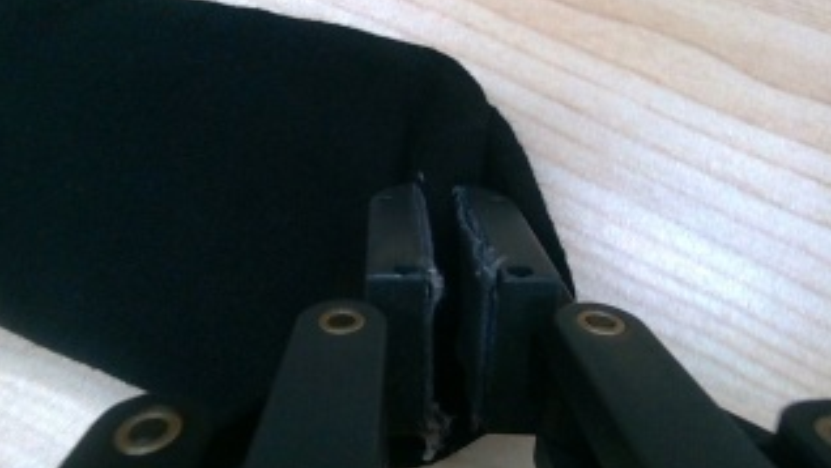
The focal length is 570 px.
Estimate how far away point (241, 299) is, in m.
0.095
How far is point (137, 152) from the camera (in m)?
0.104
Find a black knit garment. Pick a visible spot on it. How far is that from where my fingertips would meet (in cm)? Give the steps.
Where the fingertips would meet: pixel (425, 241), depth ≈ 11.2 cm
Black knit garment: pixel (118, 150), depth ≈ 10.5 cm
Ahead = object depth − fingertip depth = 10.5 − 11.2 = -0.7 cm
Right of the fingertips ≈ -5.7 cm
Down from the fingertips ≈ -1.7 cm
Straight-line distance = √(ahead² + right² + down²) = √((-0.7)² + (-5.7)² + (-1.7)²) = 6.0 cm
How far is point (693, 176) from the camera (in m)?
0.123
